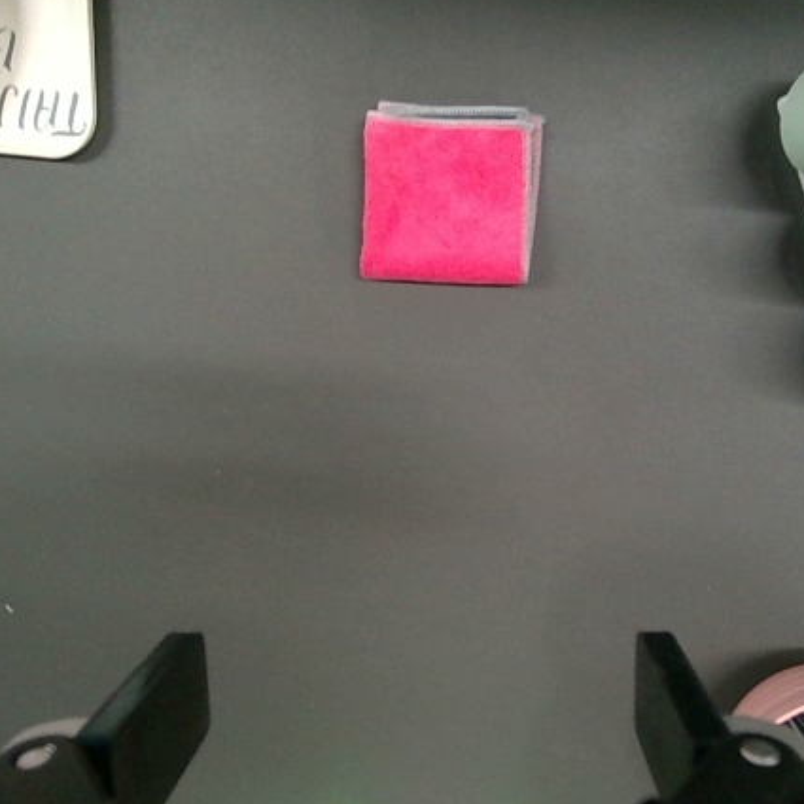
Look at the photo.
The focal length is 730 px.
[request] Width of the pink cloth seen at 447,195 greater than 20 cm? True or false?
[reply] false
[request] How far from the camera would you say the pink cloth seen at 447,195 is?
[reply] The camera is 50.8 cm from the pink cloth seen at 447,195.
